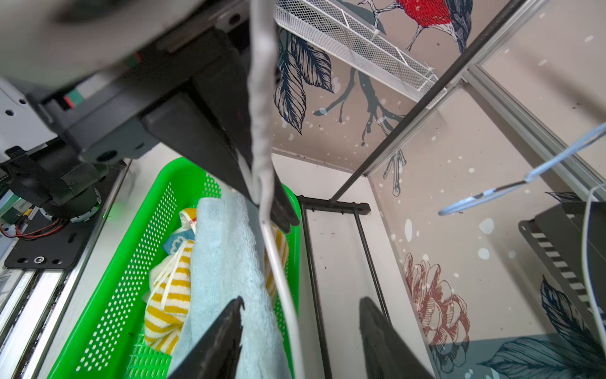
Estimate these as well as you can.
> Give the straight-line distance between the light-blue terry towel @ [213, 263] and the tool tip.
8.7 in
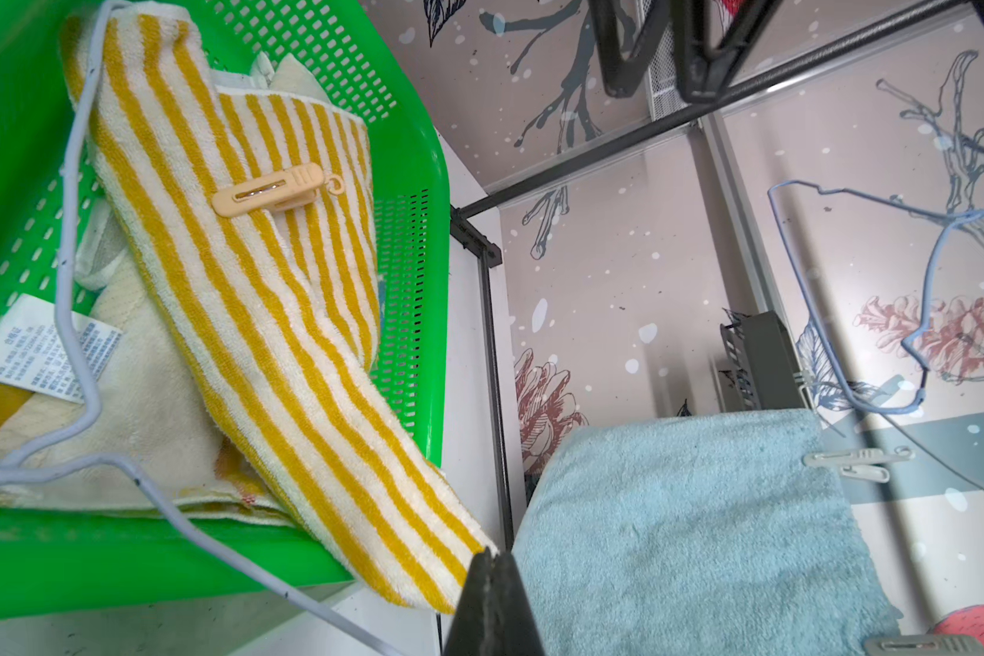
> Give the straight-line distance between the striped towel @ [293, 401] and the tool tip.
5.9 in
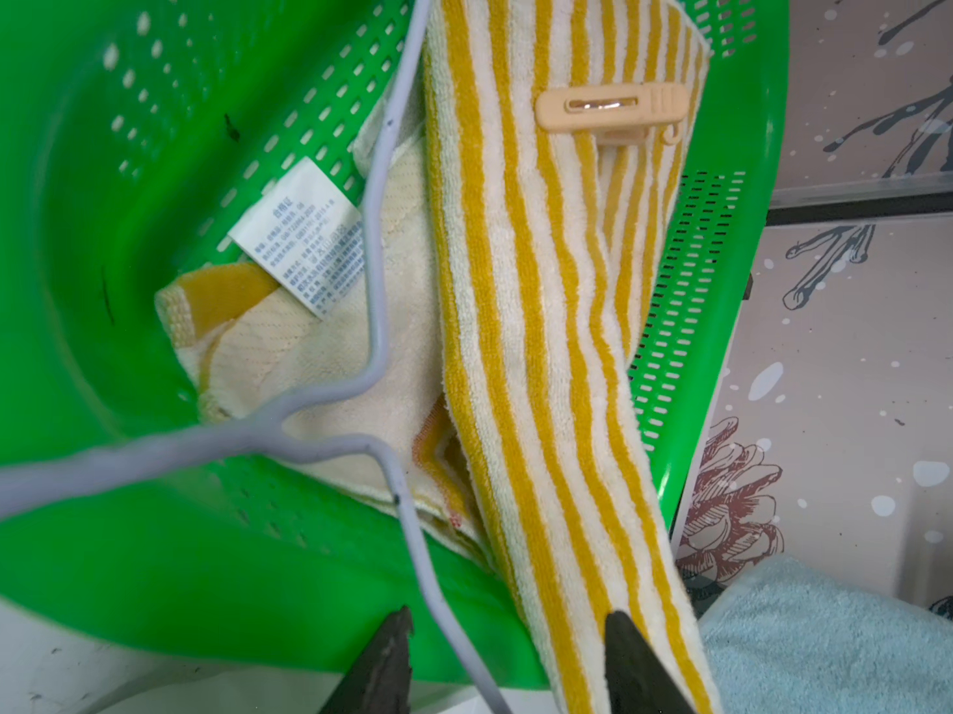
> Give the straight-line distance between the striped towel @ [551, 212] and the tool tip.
5.3 in
